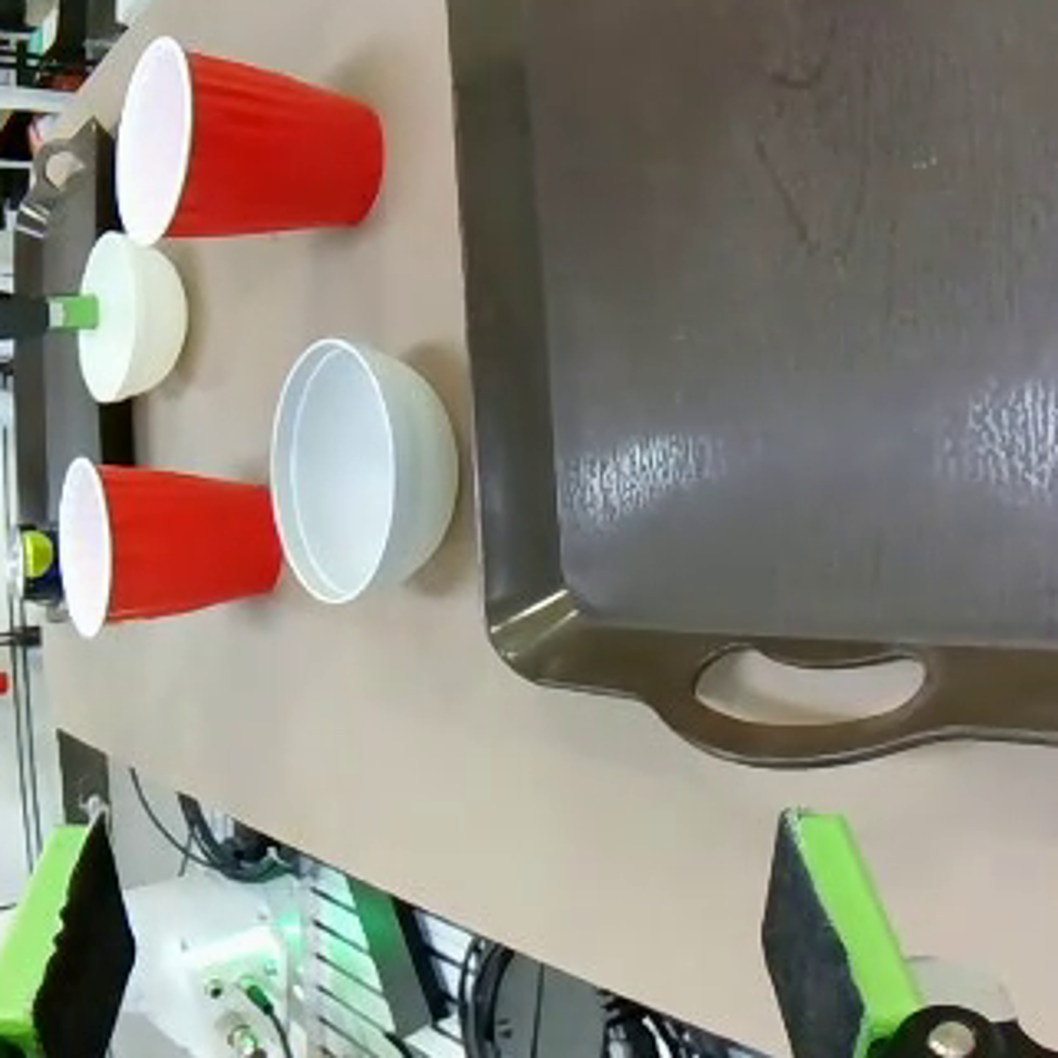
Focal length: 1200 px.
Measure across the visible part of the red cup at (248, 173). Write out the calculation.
Real span: about 7.6 cm
Opposite edges: (248, 67), (248, 232)
Apparent span = 232 - 67 = 165 px
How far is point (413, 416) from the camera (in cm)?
47.1
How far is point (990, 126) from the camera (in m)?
0.279
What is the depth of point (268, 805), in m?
0.700
